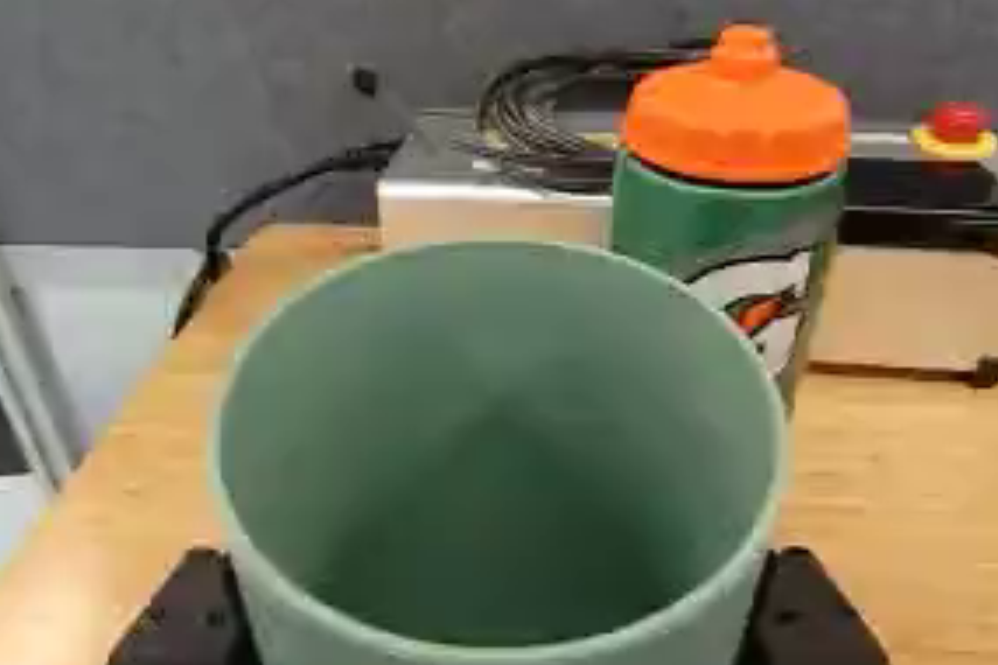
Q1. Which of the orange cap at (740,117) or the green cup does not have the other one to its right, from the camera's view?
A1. the orange cap

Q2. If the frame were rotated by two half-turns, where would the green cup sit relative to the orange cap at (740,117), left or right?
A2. left

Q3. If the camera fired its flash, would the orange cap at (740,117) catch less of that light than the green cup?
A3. yes

